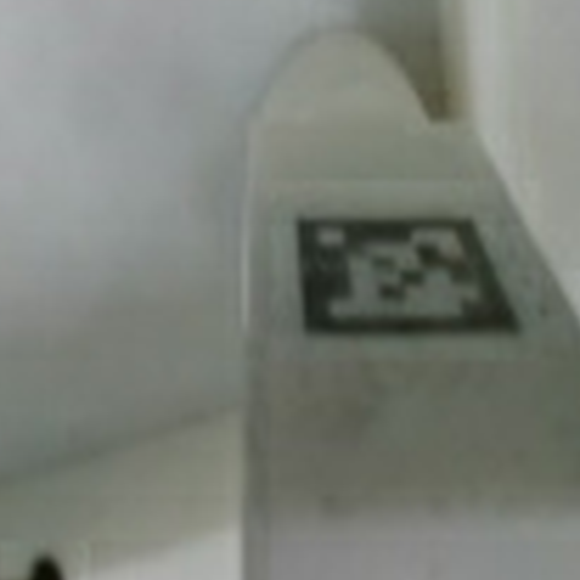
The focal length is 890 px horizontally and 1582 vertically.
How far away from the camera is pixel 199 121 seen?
0.147 meters

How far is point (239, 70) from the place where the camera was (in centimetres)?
14.5

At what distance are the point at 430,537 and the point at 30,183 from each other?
3.99 inches

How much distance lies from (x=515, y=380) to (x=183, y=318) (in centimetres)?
8.6

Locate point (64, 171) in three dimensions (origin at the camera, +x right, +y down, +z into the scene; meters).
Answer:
(-0.036, -0.011, 0.148)

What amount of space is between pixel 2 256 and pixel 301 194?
0.205ft

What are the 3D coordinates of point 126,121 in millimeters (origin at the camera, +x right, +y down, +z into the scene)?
(-26, -16, 147)

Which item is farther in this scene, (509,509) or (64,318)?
(64,318)

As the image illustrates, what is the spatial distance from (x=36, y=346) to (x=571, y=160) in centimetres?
8.9

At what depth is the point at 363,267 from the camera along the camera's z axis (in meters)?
0.093

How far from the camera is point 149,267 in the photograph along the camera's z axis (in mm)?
151

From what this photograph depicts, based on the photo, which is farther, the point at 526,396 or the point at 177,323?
the point at 177,323

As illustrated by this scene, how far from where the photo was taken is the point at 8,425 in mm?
156

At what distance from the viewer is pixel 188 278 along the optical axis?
152mm

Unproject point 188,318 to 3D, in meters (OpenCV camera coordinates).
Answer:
(-0.017, 0.003, 0.153)

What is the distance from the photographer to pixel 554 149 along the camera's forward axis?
0.410ft

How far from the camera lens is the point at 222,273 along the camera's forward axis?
15.2 centimetres

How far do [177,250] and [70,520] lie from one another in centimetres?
2.9

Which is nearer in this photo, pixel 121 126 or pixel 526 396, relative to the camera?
pixel 526 396

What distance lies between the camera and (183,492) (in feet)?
0.474
